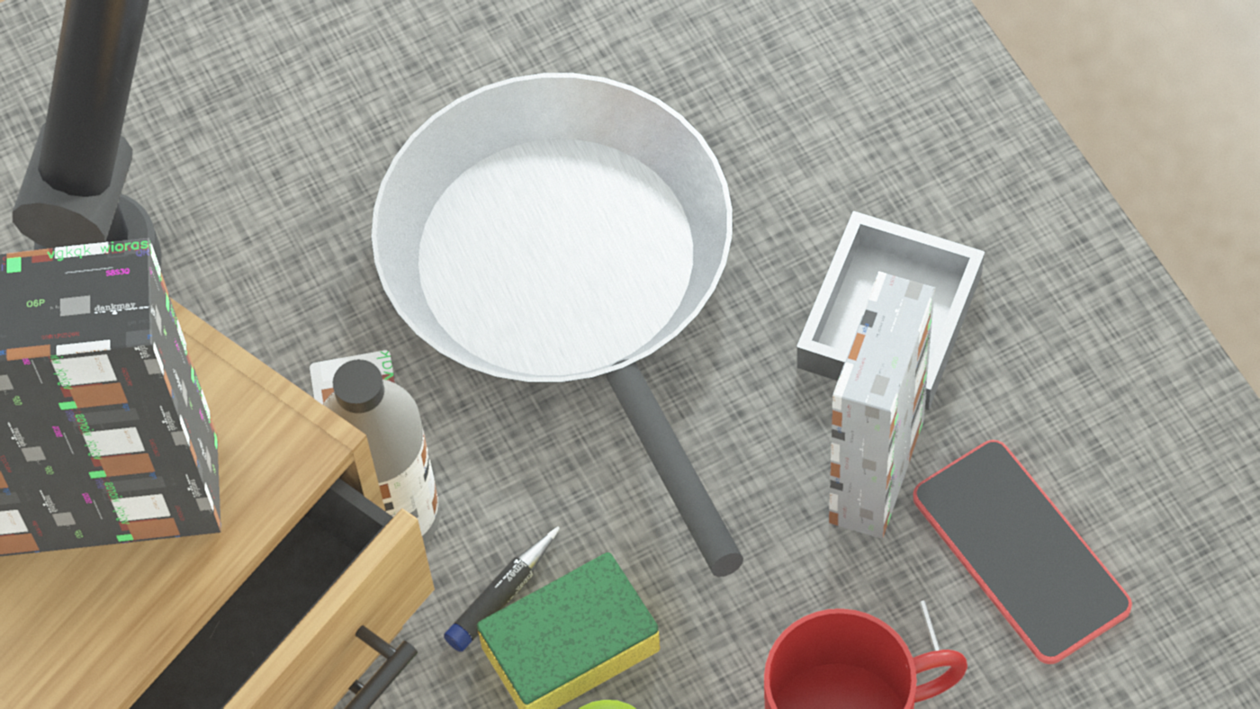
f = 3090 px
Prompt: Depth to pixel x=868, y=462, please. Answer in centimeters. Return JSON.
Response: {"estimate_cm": 189}

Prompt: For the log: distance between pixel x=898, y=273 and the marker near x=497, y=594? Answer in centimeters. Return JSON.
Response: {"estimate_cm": 35}

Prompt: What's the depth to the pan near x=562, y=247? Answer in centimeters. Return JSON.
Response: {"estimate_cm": 209}

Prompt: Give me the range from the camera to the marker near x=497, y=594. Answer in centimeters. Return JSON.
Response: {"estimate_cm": 195}

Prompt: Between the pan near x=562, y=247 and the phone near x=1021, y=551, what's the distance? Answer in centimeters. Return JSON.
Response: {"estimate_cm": 38}

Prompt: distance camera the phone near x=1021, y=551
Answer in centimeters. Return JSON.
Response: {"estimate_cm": 196}

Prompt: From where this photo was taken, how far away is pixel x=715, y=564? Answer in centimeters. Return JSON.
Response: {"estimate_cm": 190}

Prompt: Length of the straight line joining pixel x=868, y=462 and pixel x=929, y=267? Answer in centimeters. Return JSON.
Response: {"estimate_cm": 22}

